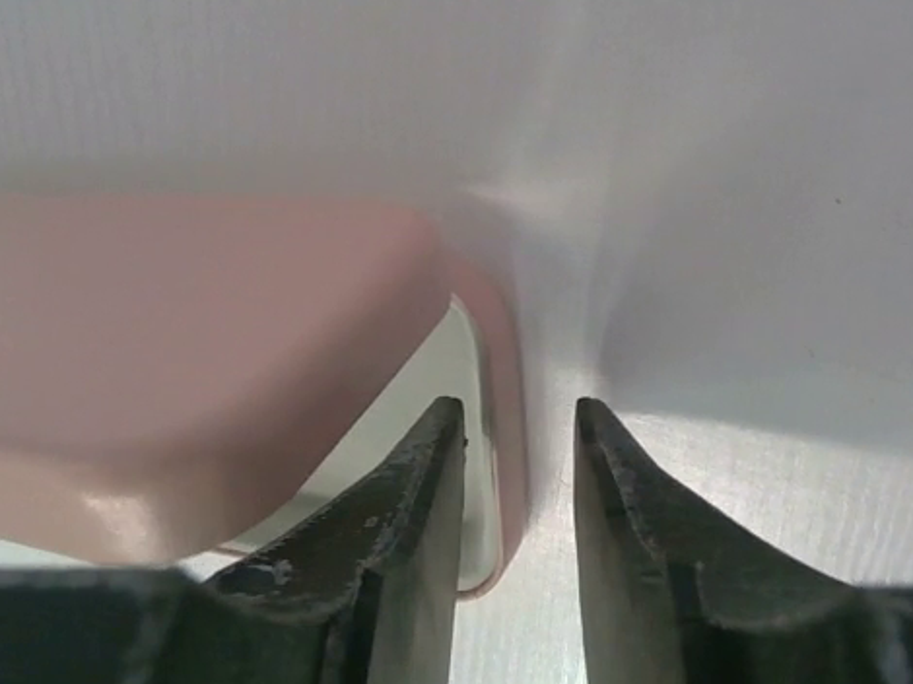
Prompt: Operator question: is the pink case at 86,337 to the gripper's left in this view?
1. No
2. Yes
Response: 2

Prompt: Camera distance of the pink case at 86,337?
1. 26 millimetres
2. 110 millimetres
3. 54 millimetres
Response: 2

